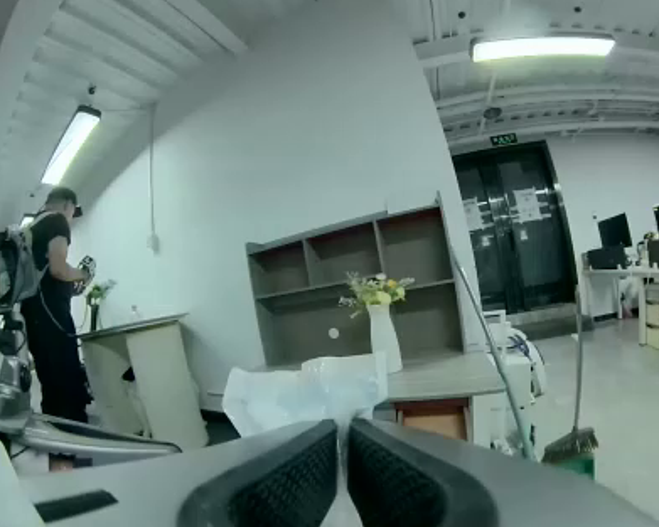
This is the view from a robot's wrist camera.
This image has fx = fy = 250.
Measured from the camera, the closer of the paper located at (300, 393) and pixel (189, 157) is the paper located at (300, 393).
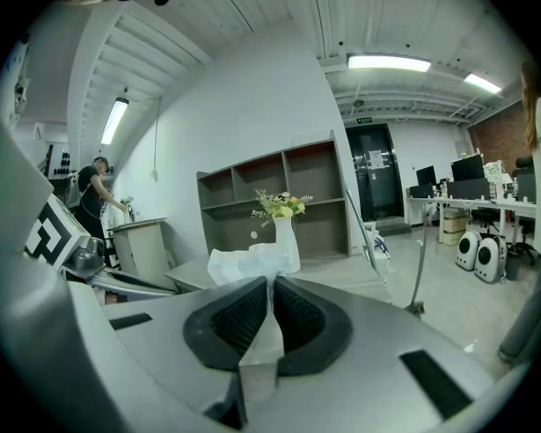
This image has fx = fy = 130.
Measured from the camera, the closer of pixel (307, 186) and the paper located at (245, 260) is the paper located at (245, 260).
